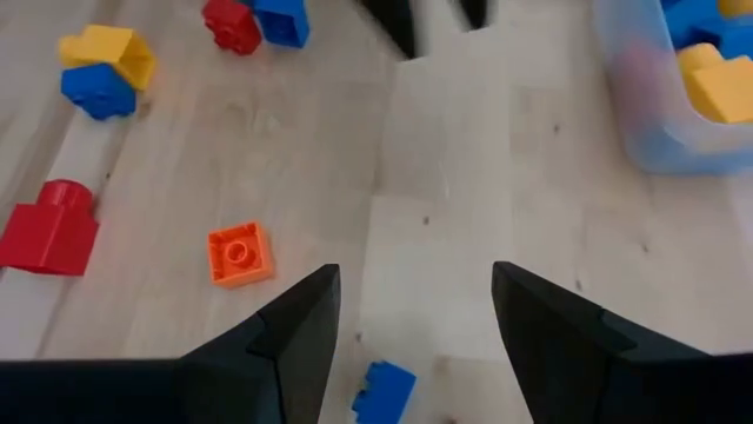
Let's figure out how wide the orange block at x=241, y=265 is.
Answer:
approximately 35 millimeters
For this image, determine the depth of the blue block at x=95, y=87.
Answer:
approximately 259 millimeters
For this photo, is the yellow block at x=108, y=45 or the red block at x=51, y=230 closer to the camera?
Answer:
the red block
